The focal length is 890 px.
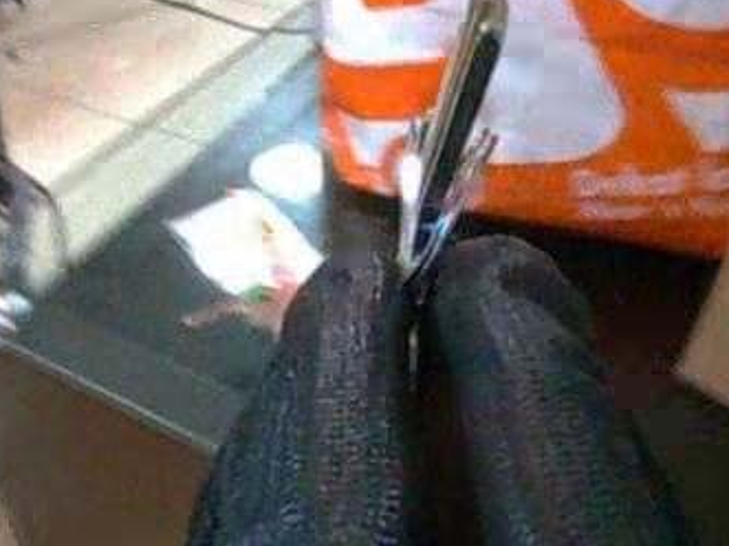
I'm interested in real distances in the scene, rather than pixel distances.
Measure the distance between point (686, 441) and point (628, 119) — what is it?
6.19 inches

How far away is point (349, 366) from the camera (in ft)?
0.23

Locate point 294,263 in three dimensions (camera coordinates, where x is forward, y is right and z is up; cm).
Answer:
(49.7, -3.9, 0.6)

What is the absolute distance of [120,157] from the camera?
0.59m

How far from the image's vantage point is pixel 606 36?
0.42 meters

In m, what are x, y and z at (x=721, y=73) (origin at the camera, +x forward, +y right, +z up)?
(0.412, 0.168, 0.094)

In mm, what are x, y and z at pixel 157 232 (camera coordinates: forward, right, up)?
(534, -125, 25)

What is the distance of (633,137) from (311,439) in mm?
417

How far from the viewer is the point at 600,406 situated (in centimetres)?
6.8

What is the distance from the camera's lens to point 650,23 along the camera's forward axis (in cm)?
40.7

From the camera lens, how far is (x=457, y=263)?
88mm

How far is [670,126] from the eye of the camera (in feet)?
1.44

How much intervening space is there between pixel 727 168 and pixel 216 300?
0.27 metres

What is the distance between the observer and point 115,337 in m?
0.47

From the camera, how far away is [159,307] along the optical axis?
1.598ft

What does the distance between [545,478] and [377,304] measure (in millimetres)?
24

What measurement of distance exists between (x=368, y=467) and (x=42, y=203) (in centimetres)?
53.1

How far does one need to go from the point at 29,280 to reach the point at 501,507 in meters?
0.48
